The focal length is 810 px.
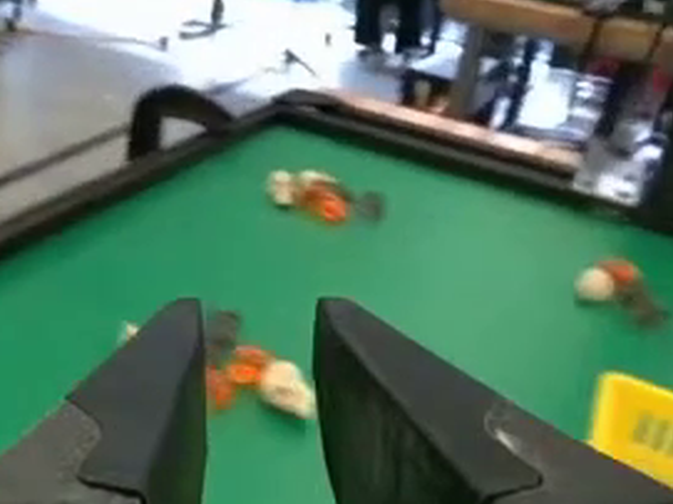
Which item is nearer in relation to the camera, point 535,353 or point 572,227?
point 535,353

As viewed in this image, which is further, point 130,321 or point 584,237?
point 584,237

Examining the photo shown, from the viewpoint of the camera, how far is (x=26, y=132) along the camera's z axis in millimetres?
2637

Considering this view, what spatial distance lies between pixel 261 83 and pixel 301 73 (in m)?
0.208

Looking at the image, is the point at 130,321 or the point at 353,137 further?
the point at 353,137

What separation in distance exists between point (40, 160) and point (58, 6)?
6.349 ft

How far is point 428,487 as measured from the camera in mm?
71

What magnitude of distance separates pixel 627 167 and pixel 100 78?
291.5cm

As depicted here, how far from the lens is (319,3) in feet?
13.668

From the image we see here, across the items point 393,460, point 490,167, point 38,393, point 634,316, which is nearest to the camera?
point 393,460

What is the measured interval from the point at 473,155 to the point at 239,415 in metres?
0.473

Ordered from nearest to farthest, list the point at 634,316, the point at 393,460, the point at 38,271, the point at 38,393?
the point at 393,460
the point at 38,393
the point at 38,271
the point at 634,316

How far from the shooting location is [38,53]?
11.525 feet

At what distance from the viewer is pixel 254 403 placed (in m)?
0.397

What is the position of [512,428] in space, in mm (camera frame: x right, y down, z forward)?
(15, 15, 75)

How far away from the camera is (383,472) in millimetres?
81

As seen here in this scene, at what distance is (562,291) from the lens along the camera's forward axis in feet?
1.903

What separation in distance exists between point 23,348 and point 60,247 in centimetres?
11.3

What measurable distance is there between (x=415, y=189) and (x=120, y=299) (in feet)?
1.062

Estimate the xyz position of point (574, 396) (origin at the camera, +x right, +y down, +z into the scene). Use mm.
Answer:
(124, 76, 468)

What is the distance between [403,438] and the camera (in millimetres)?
76

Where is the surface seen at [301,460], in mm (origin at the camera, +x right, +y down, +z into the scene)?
(-17, 93, 369)

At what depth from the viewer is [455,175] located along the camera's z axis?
75.3 centimetres
